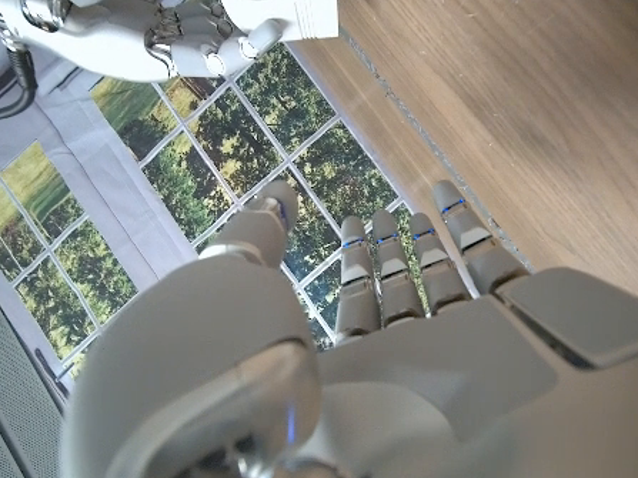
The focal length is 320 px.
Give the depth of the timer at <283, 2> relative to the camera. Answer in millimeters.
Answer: 244
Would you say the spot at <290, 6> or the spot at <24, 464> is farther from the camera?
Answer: spot at <24, 464>
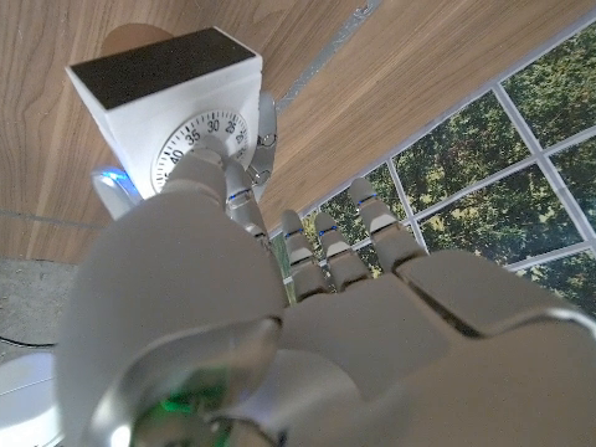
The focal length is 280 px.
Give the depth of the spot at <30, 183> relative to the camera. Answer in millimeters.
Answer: 469
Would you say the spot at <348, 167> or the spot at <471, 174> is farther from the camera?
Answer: spot at <348, 167>
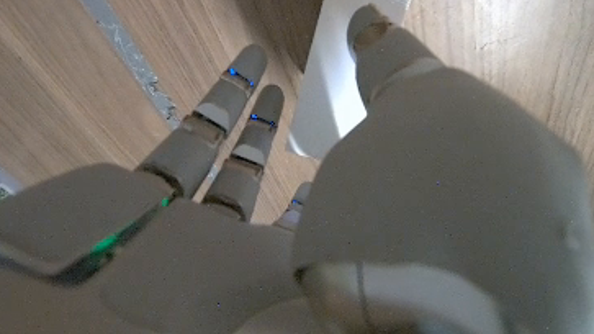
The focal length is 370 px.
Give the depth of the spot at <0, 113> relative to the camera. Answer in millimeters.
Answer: 350
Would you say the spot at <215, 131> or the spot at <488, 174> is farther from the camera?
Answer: spot at <215, 131>
